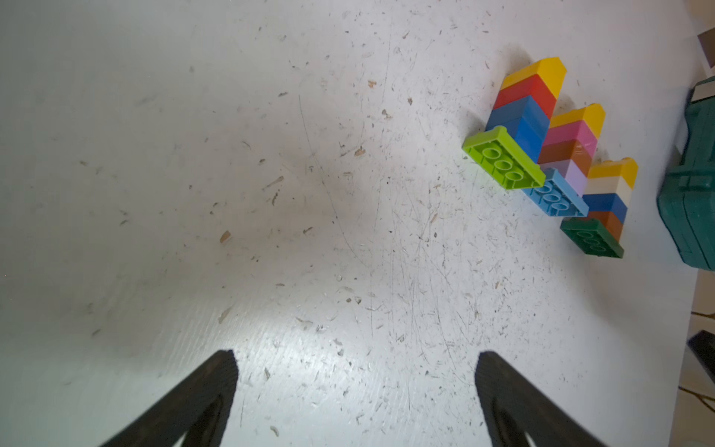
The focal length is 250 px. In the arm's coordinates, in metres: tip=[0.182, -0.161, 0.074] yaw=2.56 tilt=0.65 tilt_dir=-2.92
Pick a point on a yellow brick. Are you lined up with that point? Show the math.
Yellow brick: pixel (592, 114)
Spot straight below the gripper: (307, 310)
Error right in the image ≈ 0.252 m
Error up in the image ≈ 0.138 m
Image right, in the arm's axes = (cos(yaw), sin(yaw)) = (cos(2.56), sin(2.56)) = (-0.836, 0.549)
Image up, in the arm's axes = (-sin(yaw), cos(yaw)) = (-0.549, -0.836)
Move = error right · image right + error up · image up = 0.252 · (-0.836, 0.549) + 0.138 · (-0.549, -0.836) = (-0.286, 0.023) m
Goal = tip + move = (0.182, -0.161) + (-0.286, 0.023) = (-0.104, -0.138) m
Length of the move = √((-0.286)² + 0.023²) = 0.287 m
Lined up (within 0.02 m)? 0.287 ≥ 0.02, so no
